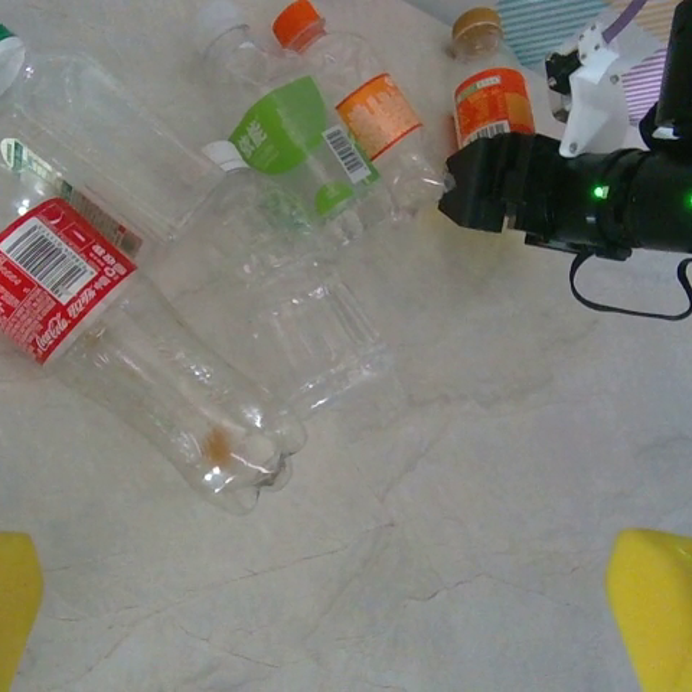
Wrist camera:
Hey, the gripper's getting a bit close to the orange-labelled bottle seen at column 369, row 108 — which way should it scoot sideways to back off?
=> left
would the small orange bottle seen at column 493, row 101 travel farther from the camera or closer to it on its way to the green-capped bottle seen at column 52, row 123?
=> closer
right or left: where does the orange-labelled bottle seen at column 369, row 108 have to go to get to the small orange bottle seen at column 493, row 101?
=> right
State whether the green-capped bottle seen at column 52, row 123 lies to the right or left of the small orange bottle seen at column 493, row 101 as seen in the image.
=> left
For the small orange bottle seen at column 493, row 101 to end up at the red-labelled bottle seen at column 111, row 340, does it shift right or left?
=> left
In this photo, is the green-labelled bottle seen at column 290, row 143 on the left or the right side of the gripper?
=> left
